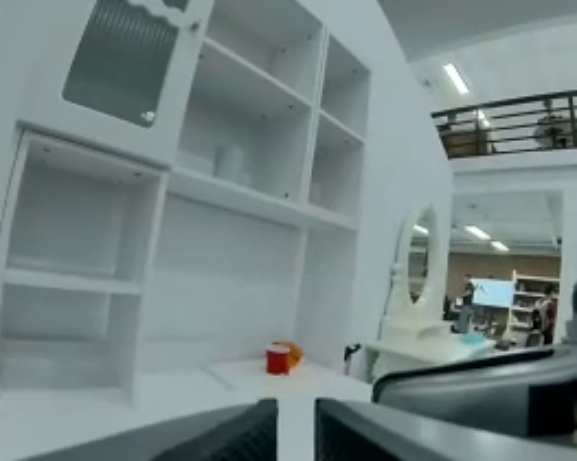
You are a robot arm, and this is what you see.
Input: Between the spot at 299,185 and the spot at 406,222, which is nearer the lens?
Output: the spot at 299,185
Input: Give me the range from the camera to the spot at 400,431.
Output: 8.0 cm
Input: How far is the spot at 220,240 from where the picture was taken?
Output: 101.4 cm
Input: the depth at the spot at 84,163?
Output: 59.6 cm
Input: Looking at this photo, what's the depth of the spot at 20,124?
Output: 44.3 cm
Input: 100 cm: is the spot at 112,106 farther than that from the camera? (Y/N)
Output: N
